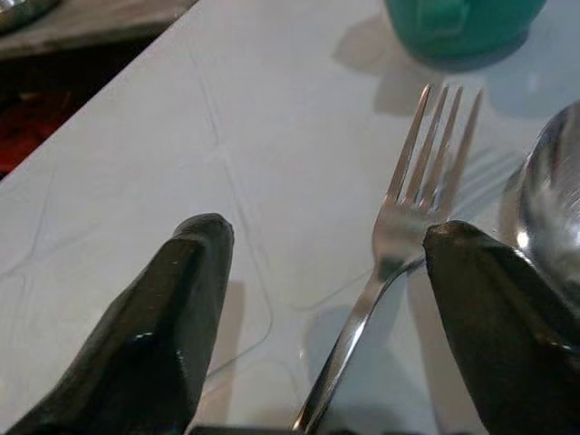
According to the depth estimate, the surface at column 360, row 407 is 101 millimeters from the camera.
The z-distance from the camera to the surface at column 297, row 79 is 225 millimeters.
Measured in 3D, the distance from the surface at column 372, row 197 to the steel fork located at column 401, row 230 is 21 millimeters.
